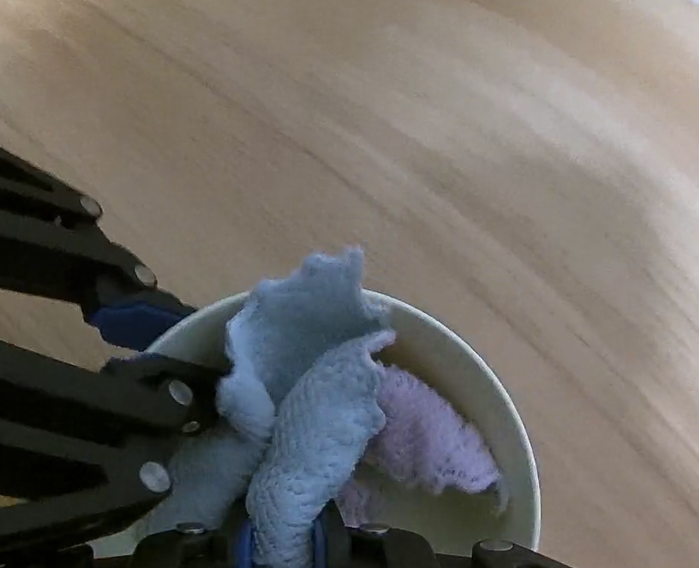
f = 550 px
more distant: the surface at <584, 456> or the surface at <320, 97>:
surface at <320, 97>
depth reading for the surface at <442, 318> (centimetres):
20.8
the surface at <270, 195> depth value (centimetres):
23.2
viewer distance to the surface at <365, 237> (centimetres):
22.2
